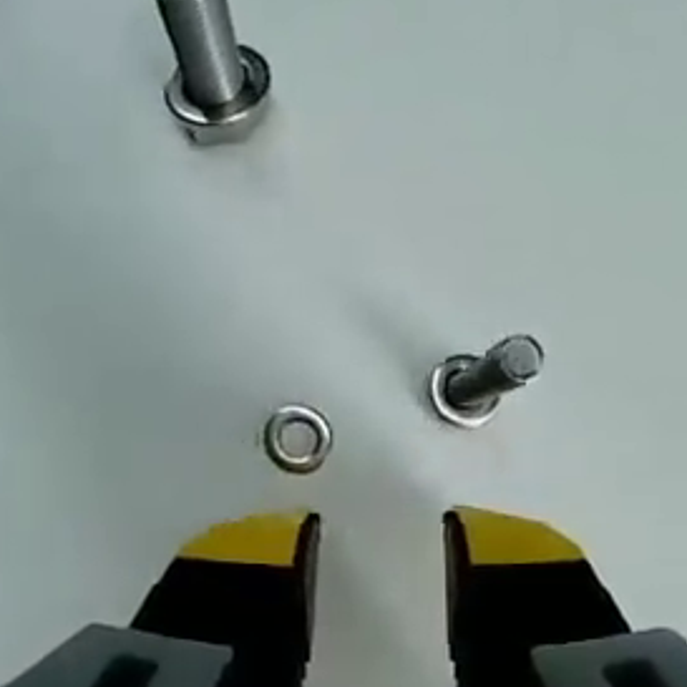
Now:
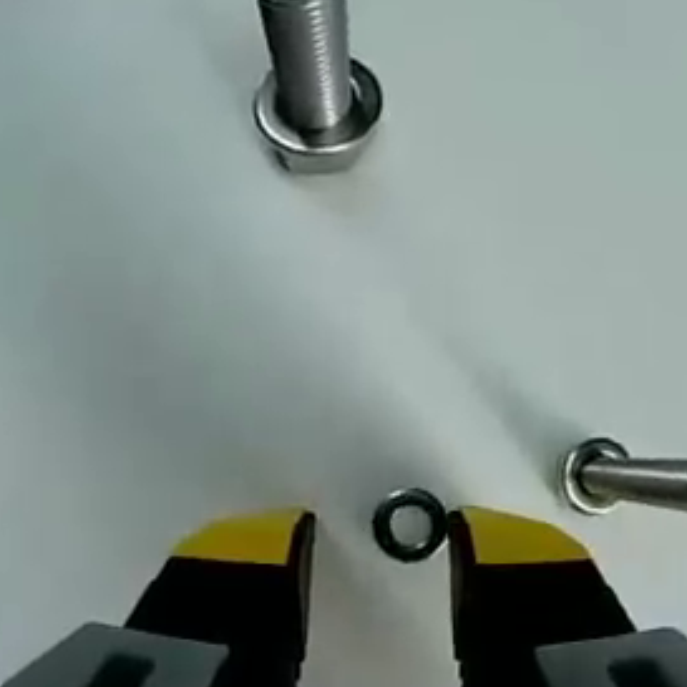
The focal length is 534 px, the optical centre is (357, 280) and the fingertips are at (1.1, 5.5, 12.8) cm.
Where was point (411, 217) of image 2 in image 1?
[302, 177]
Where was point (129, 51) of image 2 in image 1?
[71, 56]
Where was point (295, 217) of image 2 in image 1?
[204, 185]
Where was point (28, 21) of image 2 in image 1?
out of view
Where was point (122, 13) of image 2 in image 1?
[66, 24]
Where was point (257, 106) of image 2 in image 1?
[169, 92]
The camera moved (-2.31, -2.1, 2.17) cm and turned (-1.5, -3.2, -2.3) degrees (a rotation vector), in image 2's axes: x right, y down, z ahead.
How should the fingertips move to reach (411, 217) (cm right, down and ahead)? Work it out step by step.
Match in image 1: (302, 177)
Lens distortion: small
With the camera's turn undone = (302, 177) rotated by (1.5, 3.2, 2.3) degrees = (336, 161)
Shift in x = 336 - 411 = -75 px
Pixels from centre = 336 - 357 = -21 px
Depth = (focal length * move right - pixels from centre * move ahead) / shift = (534 * (-2.31) - (-21) * 2.17) / (-75) = (-1233.54 - (-45.57)) / (-75) = -1187.97 / (-75) = 15.8 cm
Right of the camera = (x - centre x) * depth / focal length = (411 - 357) * 15.8 / 534 = 1.6 cm
Down from the camera = (y - centre y) * depth / focal length = (217 - 280) * 15.8 / 534 = -1.9 cm
From the fingertips = (right, down, depth) - fingertips = (1.6, -1.9, 15.8) - (1.1, 5.5, 12.8) = (0.5, -7.4, 3.0) cm
Between the fingers? no
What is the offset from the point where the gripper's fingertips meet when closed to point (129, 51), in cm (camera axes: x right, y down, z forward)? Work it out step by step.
Match in image 1: (71, 56)
Lens distortion: too large to triangulate
Depth by eye ≈ 17.6 cm
Right of the camera ≈ -8.7 cm
Down from the camera ≈ -8.7 cm
From the fingertips = (right, down, depth) - fingertips = (-8.7, -8.7, 17.6) - (1.1, 5.5, 12.8) = (-9.8, -14.2, 4.8) cm
Between the fingers? no
